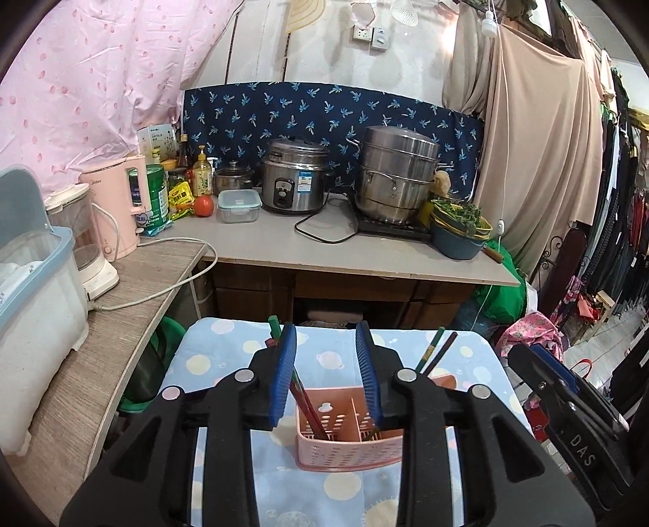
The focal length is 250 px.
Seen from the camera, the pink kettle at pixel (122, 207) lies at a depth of 17.9 inches.
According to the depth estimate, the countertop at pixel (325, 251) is 27.7 inches from the camera.
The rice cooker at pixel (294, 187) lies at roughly 32.3 inches from the camera.
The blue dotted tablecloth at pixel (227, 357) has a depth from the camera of 15.9 inches.
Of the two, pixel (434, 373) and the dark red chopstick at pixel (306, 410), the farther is pixel (434, 373).
